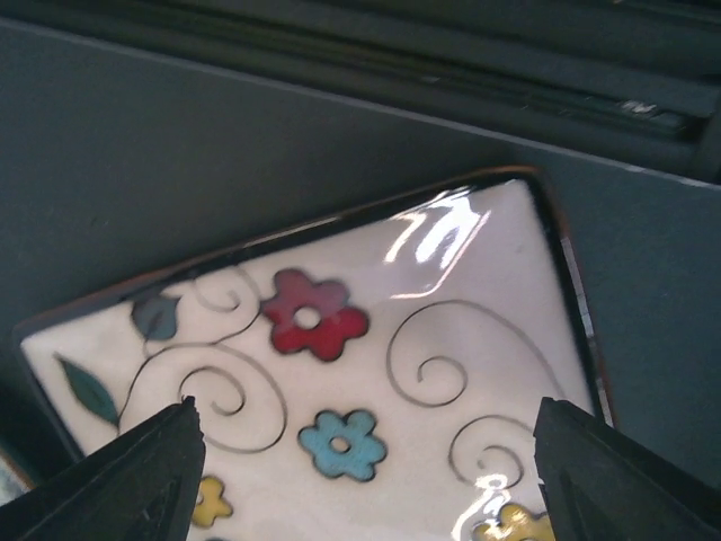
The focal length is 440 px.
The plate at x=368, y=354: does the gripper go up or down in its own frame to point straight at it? down
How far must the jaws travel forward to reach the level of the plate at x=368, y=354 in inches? 2.2
